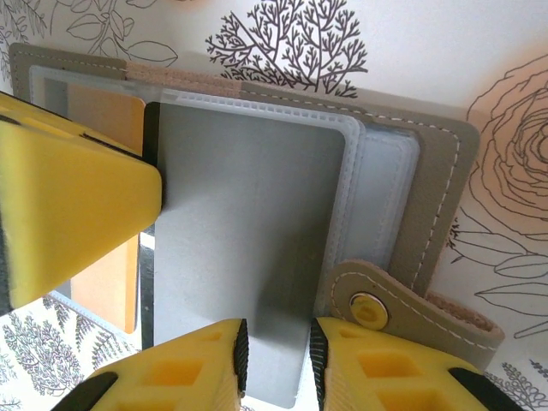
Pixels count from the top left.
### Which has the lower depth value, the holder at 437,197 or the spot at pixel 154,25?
The holder at 437,197.

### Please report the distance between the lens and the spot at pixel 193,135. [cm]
Approximately 9.2 cm.

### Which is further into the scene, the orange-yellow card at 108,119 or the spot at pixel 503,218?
The orange-yellow card at 108,119.

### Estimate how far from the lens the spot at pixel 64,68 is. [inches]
Approximately 4.8 in.

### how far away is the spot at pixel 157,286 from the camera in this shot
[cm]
Approximately 11.2 cm.

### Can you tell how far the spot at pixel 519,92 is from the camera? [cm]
Approximately 6.7 cm.

